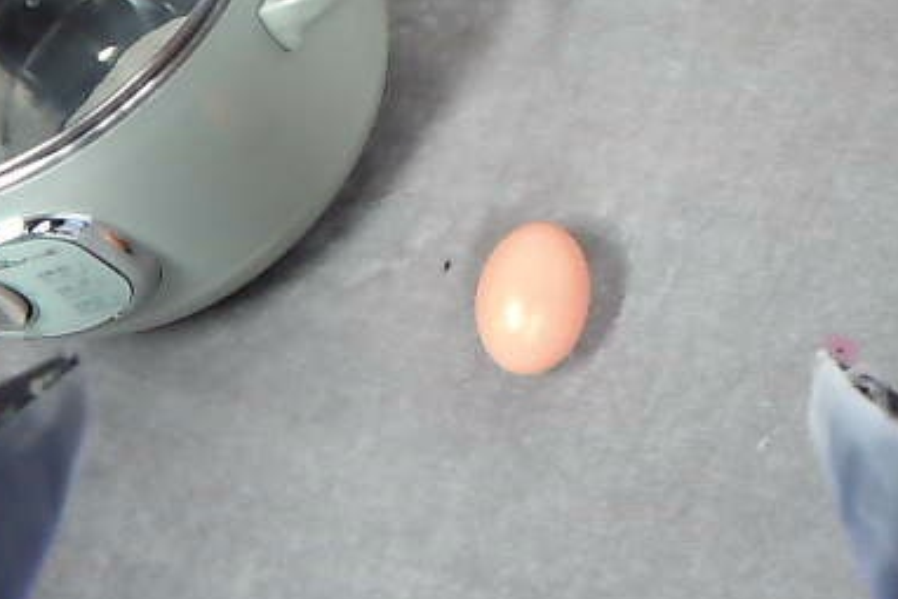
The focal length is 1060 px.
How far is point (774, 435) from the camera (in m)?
0.37
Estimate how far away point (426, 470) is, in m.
0.40
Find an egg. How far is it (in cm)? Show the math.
Location: (537, 278)
Opposite edges: (518, 371), (548, 223)
Span in pixels = √((548 - 518)² + (371 - 223)²) = 151 px
Physical span ≈ 5.7 cm
Depth = focal length · physical span / span in pixels = 1060 · 5.7 / 151 = 40.0 cm
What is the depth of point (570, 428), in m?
0.39
